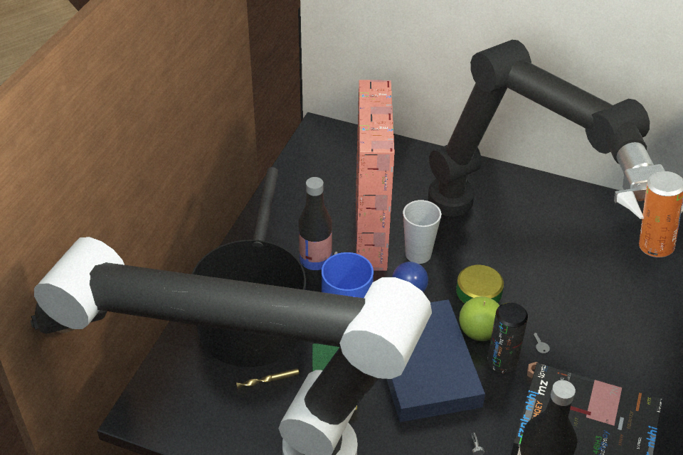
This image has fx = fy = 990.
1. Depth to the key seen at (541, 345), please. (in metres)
1.75 meters
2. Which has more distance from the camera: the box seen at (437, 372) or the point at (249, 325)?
the box seen at (437, 372)
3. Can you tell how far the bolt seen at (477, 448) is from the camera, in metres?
1.58 meters
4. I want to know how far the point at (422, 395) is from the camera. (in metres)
1.63 meters
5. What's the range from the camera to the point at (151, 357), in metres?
1.72 meters
